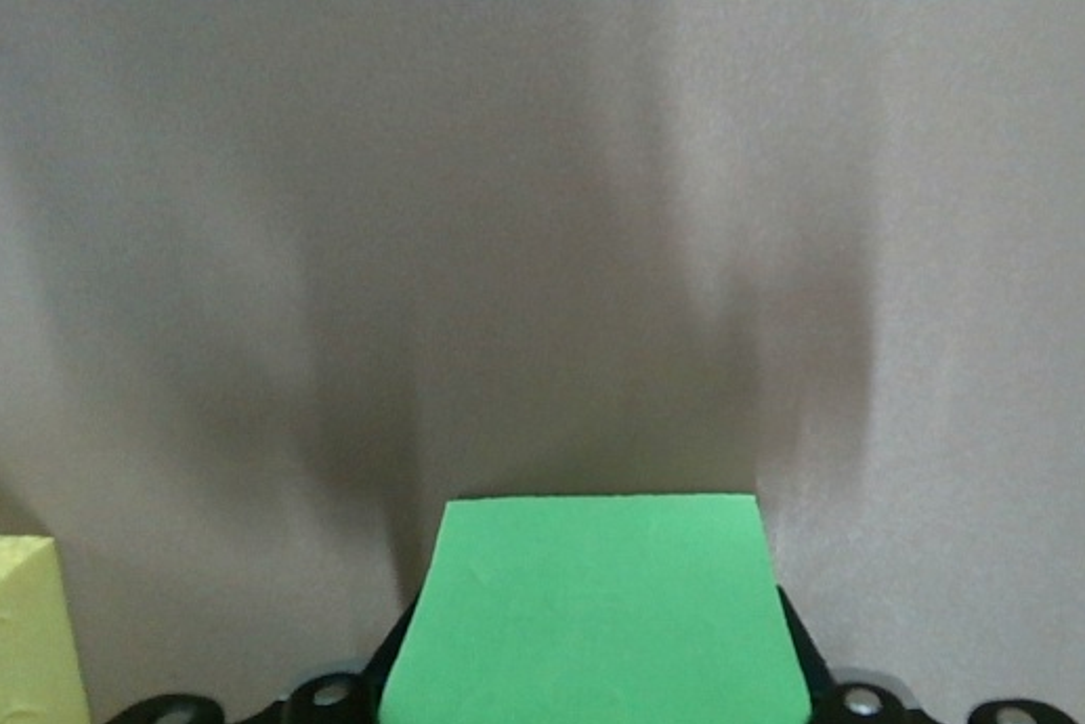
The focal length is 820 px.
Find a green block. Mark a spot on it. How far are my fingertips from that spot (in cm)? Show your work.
Where the fingertips would meet: pixel (606, 650), depth ~ 16.4 cm
Green block: pixel (582, 626), depth ~ 12.1 cm
Ahead = object depth - fingertip depth = 12.1 - 16.4 = -4.3 cm
Right of the fingertips ~ -0.1 cm
Down from the fingertips ~ -2.0 cm
Total distance = sqrt(ahead**2 + right**2 + down**2) = sqrt((-4.3)**2 + (-0.1)**2 + (-2.0)**2) = 4.7 cm
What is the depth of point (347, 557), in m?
0.160
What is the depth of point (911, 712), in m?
0.121
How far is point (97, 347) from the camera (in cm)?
14.4
